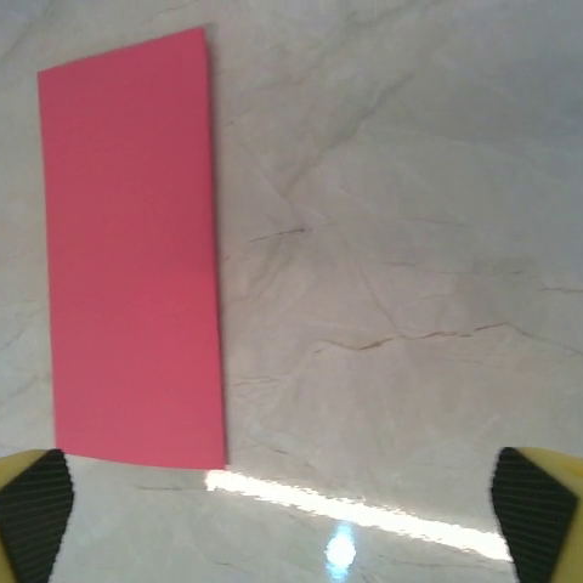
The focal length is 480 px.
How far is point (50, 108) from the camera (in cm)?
25.1
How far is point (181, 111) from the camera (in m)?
0.217
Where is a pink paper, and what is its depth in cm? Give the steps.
Position in the image: (137, 385)
Edges: (122, 49), (142, 463)
Size in the image = sqrt((142 - 122)**2 + (463 - 49)**2) = 414 px
Physical size ~ 20.1 cm
Depth = focal length * physical size / size in the image = 480 * 20.1 / 414 = 23.3 cm
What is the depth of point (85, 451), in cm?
24.3
